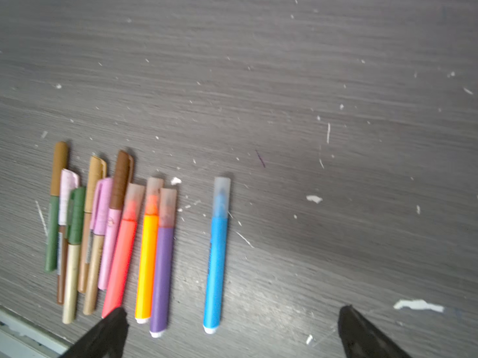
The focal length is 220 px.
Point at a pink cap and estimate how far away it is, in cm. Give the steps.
Pixel: (104, 184)
Endpoints: (96, 234), (105, 178)
Span in the image = sqrt((105 - 96)^2 + (234 - 178)^2) = 57 px
True span: about 5.6 cm
Depth = focal length * true span / span in the image = 220 * 5.6 / 57 = 21.6 cm
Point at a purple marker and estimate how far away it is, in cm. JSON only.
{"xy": [167, 194], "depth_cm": 21.7}
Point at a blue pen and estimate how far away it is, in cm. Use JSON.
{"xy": [221, 181], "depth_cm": 20.7}
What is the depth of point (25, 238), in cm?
26.3
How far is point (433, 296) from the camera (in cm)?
17.3
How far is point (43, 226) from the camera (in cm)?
25.8
